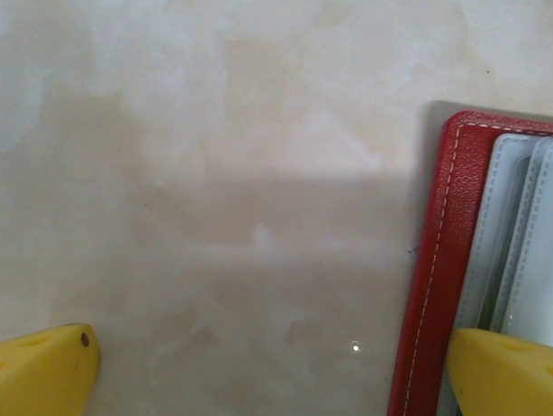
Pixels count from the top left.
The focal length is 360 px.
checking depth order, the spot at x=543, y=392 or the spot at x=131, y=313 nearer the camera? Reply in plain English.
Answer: Depth-wise, of the spot at x=543, y=392 and the spot at x=131, y=313, the nearer is the spot at x=543, y=392.
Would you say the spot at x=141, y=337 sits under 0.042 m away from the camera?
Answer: Nope
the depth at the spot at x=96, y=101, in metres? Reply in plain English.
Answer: Seen from the camera, the spot at x=96, y=101 lies at a depth of 0.090 m.
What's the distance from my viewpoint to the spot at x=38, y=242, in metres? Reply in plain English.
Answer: The camera sees the spot at x=38, y=242 at a depth of 0.091 m.
